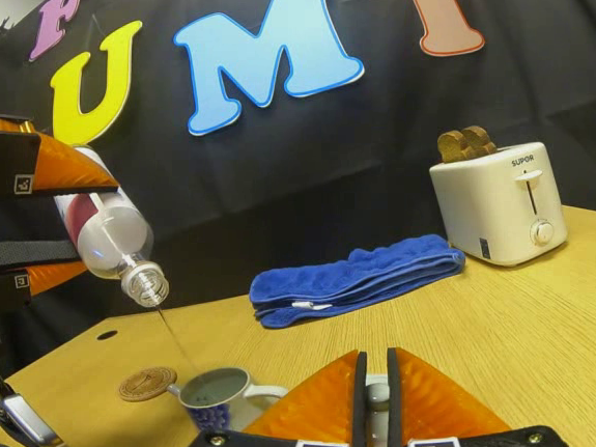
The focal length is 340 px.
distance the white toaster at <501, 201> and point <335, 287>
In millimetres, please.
~268 mm
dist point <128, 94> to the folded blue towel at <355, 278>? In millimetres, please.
~668 mm
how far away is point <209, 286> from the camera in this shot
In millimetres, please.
~687 mm
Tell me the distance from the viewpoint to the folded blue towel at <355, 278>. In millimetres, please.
~467 mm
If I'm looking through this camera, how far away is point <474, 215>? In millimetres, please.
~399 mm
